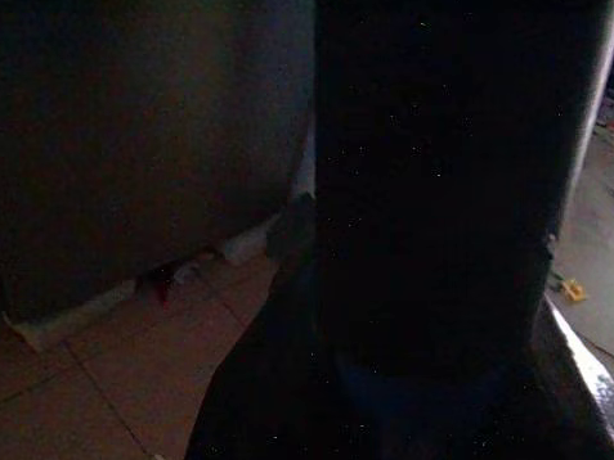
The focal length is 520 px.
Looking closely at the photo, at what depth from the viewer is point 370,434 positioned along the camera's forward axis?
0.06 metres

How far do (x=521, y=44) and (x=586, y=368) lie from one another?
0.04 m

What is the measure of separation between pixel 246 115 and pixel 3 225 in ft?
1.31

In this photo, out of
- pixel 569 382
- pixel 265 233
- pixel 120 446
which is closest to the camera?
pixel 569 382

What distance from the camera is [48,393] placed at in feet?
2.86

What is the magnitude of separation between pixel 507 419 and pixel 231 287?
1.06 metres

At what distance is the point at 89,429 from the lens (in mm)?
844

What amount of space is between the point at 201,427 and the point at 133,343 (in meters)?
0.96

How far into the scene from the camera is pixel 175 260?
3.348ft

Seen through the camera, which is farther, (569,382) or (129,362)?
(129,362)

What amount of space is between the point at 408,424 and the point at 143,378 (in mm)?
941

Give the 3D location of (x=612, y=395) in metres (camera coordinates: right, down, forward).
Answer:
(0.037, 0.020, 0.060)

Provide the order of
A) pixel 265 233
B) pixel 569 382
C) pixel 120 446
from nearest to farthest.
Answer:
1. pixel 569 382
2. pixel 120 446
3. pixel 265 233

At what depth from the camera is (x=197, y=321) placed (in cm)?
102.5

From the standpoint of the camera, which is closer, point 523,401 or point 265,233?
point 523,401

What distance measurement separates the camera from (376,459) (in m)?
0.07

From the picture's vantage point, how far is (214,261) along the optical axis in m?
1.15

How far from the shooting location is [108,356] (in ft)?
3.08

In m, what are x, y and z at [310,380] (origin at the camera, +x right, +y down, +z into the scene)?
(0.001, 0.018, 0.063)

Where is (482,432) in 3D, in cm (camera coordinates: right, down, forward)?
(2.2, 2.5, 6.3)

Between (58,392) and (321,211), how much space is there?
0.95 metres

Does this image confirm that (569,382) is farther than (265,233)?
No

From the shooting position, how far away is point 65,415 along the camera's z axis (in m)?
0.85
